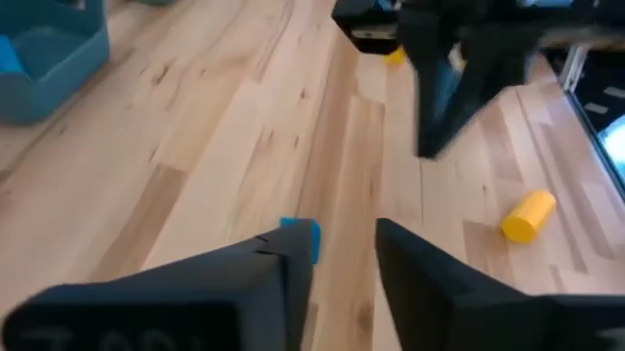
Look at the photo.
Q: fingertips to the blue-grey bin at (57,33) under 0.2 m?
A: nope
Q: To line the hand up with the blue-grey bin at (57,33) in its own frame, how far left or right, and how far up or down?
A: 0.288 m left and 0.087 m up
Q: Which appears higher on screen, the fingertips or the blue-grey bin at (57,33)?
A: the blue-grey bin at (57,33)
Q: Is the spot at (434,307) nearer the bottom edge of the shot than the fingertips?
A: yep
